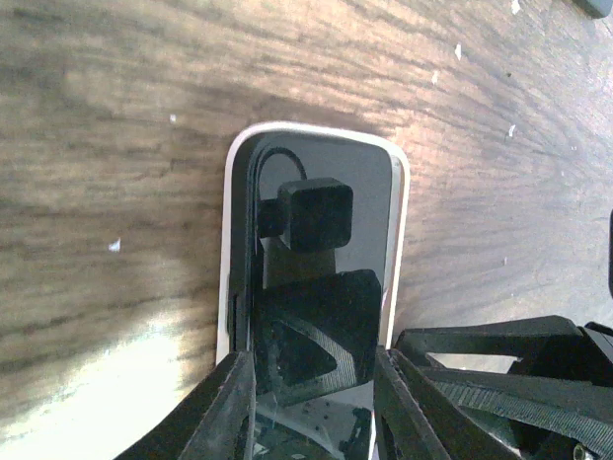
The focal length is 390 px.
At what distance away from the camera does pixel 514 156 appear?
23.8cm

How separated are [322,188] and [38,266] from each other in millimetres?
80

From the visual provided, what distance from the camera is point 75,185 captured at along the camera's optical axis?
0.089m

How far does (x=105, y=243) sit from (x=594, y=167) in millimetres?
419

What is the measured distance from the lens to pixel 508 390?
0.135m

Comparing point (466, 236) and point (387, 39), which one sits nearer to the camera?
point (387, 39)

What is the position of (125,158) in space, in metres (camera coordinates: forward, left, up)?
(0.095, 0.044, 0.017)

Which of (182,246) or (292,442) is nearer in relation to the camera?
(182,246)

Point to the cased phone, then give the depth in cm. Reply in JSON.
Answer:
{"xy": [328, 288], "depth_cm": 13.7}

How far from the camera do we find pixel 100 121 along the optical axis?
0.090 meters

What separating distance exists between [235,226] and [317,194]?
1.15 inches

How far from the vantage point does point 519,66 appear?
22.2 centimetres

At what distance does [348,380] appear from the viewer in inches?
5.98

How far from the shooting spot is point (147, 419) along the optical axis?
110 millimetres

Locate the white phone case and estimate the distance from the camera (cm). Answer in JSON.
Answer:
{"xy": [226, 288], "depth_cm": 11.8}

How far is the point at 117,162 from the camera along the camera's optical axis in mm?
94

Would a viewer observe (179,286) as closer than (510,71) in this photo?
Yes

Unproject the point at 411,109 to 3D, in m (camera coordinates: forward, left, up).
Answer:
(0.164, -0.045, 0.051)
